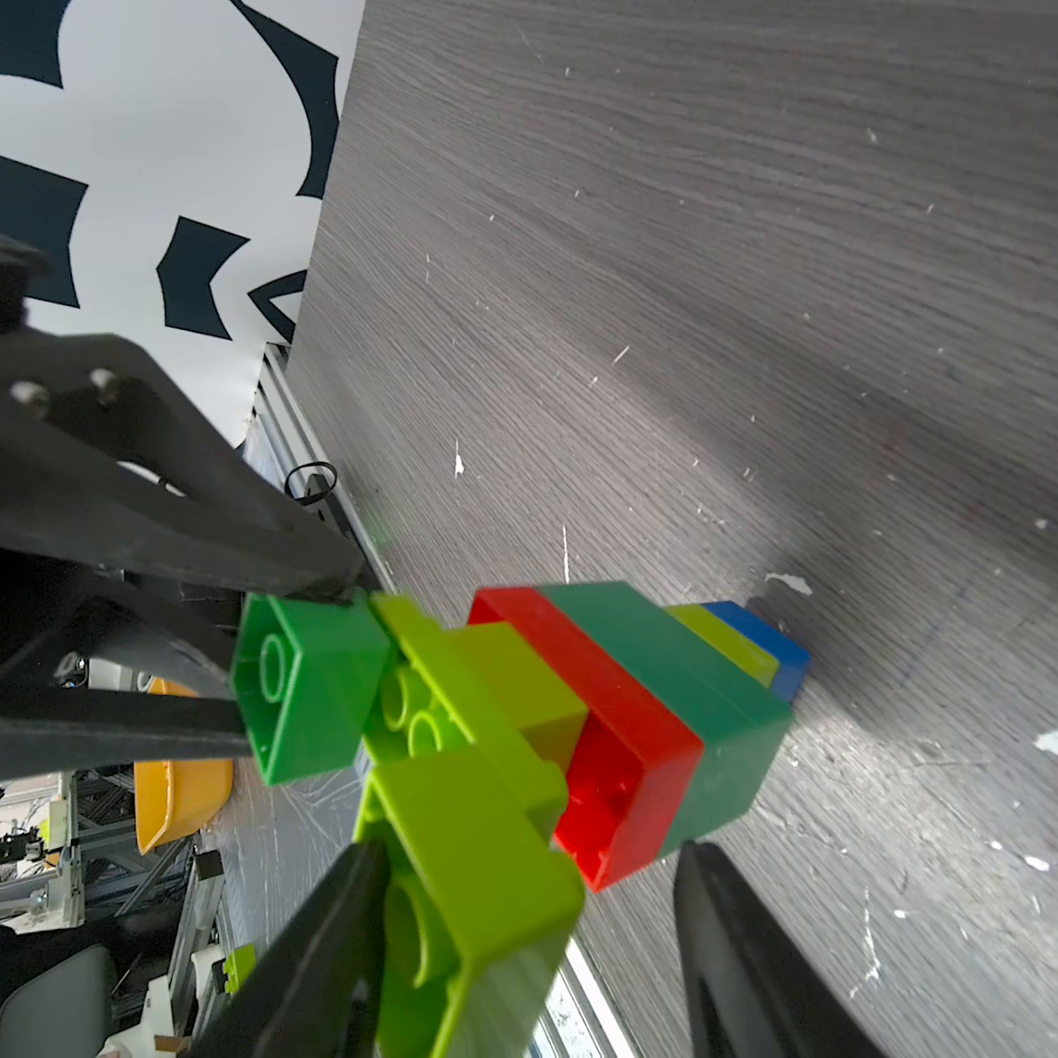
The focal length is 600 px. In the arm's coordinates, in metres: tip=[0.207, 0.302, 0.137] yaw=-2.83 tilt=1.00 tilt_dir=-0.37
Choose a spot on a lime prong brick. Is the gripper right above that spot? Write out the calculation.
Lime prong brick: pixel (471, 879)
Going straight down, the gripper lands at: (547, 870)
Gap right in the picture ~ 0.007 m (measured in the arm's xy plane; from this camera angle, the point appears left of the landing spot)
Gap up in the picture ~ 0.005 m
Picture right, in the arm's axes = (cos(yaw), sin(yaw)) = (cos(-2.83), sin(-2.83)) = (-0.952, -0.307)
Picture up, in the arm's axes = (-sin(yaw), cos(yaw)) = (0.307, -0.952)
Move = gap right * picture right + gap up * picture up = 0.007 * (-0.952, -0.307) + 0.005 * (0.307, -0.952) = (-0.005, -0.007) m
Target = tip + move = (0.207, 0.302) + (-0.005, -0.007) = (0.202, 0.295) m
Distance to move = sqrt((-0.005)**2 + (-0.007)**2) = 0.009 m
Lined up (within 0.02 m)? 0.009 < 0.02, so yes
